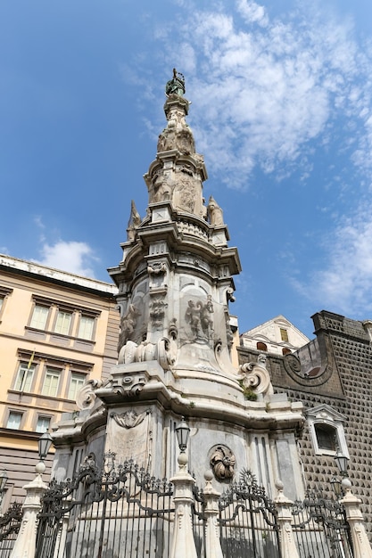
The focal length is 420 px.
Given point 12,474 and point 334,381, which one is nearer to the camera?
point 12,474

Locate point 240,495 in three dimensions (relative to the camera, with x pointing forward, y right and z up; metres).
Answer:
(6.87, 0.88, -3.50)

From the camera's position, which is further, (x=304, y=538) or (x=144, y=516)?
(x=304, y=538)

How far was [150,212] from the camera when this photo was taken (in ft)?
45.8

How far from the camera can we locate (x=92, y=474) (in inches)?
271

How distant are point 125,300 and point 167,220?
2933mm

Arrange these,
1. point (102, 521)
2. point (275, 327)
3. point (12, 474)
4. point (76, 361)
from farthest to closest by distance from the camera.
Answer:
1. point (275, 327)
2. point (76, 361)
3. point (12, 474)
4. point (102, 521)

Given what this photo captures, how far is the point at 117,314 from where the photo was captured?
26578 millimetres

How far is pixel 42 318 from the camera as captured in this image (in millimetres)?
24281

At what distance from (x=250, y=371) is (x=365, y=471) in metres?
14.8

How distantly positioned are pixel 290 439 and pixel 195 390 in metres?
2.57

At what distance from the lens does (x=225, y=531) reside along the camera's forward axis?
7.55 meters

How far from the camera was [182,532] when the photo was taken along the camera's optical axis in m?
5.95

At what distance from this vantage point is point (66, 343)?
23906mm

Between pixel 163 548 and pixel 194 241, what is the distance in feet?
27.5

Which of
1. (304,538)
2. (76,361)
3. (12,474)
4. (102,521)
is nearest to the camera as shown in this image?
(102,521)

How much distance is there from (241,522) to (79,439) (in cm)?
463

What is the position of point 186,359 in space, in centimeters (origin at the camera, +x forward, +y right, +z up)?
(1089, 2, -207)

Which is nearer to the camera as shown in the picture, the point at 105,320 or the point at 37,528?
the point at 37,528

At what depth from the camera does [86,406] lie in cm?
1181

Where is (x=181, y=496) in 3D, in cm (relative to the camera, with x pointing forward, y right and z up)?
(625, -7, -320)

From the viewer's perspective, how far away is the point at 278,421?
33.0 feet

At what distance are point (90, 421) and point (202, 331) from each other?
3677 millimetres
